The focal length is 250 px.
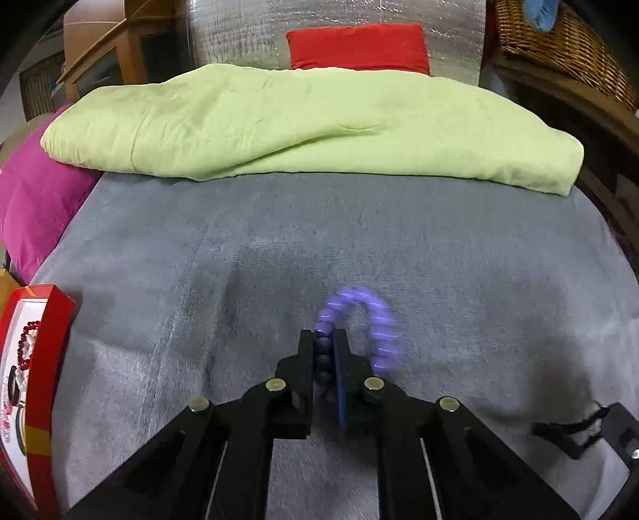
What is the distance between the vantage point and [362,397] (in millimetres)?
75

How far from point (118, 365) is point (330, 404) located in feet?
0.479

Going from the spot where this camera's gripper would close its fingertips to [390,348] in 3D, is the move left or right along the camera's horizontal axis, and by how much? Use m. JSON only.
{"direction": "right", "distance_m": 0.038}

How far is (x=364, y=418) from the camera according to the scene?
67 mm

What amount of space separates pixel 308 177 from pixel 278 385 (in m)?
0.206

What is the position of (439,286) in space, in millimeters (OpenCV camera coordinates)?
(77, 8, 145)

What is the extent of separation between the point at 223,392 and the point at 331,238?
4.90 inches

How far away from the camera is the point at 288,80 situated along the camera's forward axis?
0.829 ft

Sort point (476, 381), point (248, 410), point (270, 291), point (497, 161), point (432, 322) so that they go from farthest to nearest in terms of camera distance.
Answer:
point (497, 161) > point (270, 291) > point (432, 322) > point (476, 381) > point (248, 410)

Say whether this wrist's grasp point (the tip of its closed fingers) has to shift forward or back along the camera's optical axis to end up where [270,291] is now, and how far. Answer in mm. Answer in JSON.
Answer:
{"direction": "forward", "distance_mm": 21}

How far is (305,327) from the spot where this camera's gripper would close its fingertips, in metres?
0.010

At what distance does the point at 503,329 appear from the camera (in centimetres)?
12.1

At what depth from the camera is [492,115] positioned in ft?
0.667

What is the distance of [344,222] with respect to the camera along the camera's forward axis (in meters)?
0.187

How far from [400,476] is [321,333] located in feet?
0.287

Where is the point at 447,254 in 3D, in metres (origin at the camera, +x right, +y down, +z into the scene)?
(0.094, -0.014, 0.161)

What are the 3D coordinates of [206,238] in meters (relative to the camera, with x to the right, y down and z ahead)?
(-0.093, -0.030, 0.187)

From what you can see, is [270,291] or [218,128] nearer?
[270,291]

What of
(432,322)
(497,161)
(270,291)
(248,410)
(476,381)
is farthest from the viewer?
(497,161)

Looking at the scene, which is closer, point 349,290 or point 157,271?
point 349,290

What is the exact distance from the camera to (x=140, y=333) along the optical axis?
0.136 meters

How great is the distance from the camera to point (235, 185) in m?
0.235

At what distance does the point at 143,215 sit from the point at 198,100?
0.532 feet

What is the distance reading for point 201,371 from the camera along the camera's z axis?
0.120m

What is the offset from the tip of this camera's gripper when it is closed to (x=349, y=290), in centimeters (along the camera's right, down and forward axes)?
(1.9, -2.5, 1.7)

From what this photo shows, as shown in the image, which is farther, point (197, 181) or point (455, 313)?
point (197, 181)

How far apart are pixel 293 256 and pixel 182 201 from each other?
159mm
